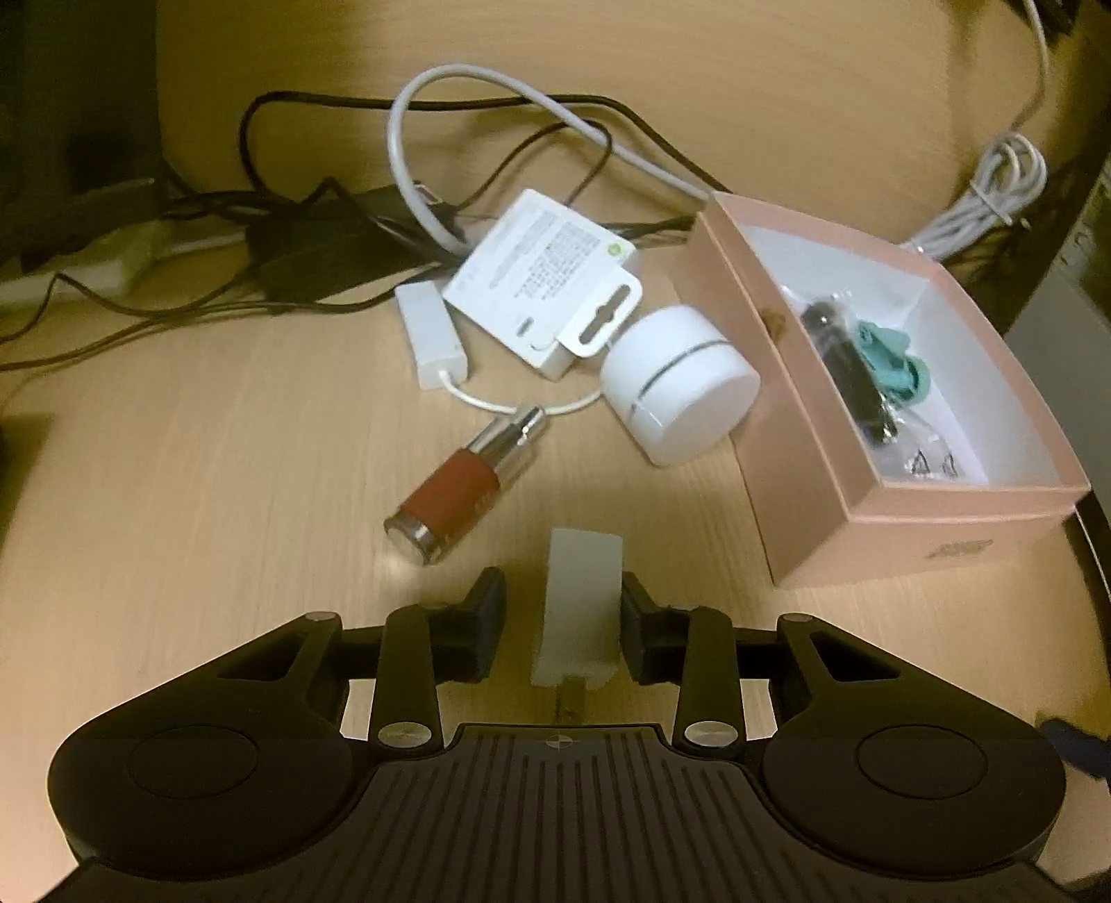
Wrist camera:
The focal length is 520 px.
How much is the width of the white plug located at (434, 340)?
Answer: 2.1 centimeters.
In three-dimensional space, how far apart are the white adapter located at (549, 283) and the white plug located at (434, 340)?
Answer: 5.5 centimeters.
